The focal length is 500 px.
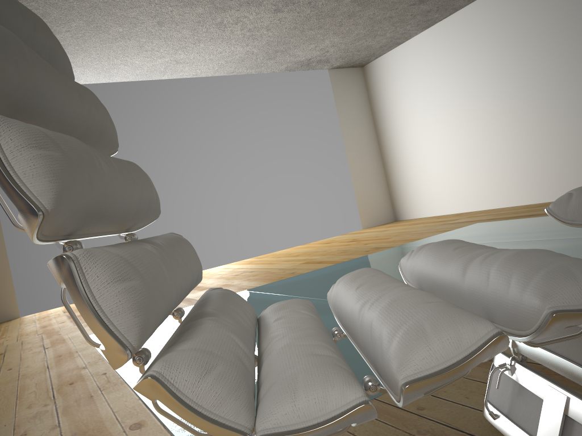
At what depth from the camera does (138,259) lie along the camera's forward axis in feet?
1.89

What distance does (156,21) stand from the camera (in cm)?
459

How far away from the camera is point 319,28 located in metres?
5.69

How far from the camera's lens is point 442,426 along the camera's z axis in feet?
3.47

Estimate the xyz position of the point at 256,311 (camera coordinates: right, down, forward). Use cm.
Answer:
(-19, 60, 280)

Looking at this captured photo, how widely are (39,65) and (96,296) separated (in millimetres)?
338

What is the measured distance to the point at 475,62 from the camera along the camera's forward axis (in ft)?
19.8

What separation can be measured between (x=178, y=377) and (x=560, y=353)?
23.9 inches

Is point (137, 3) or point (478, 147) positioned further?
point (478, 147)

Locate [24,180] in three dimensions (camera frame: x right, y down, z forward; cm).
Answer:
(-26, -2, 49)

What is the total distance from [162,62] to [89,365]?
4.12 meters

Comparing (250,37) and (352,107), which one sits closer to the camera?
(250,37)

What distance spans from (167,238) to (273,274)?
3528mm

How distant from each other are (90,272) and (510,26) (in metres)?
6.05

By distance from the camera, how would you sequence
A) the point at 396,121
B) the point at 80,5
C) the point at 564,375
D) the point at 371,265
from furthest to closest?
the point at 396,121, the point at 80,5, the point at 371,265, the point at 564,375

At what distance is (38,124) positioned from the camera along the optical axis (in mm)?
690

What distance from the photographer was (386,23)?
601 cm

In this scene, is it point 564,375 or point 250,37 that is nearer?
point 564,375

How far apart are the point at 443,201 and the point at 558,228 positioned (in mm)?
3427

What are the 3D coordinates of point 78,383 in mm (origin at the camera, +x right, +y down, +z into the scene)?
(-870, 739, 2060)

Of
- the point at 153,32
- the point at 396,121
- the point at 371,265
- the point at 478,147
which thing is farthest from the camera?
the point at 396,121

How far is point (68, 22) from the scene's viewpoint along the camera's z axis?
167 inches

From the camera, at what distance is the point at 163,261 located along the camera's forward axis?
643mm
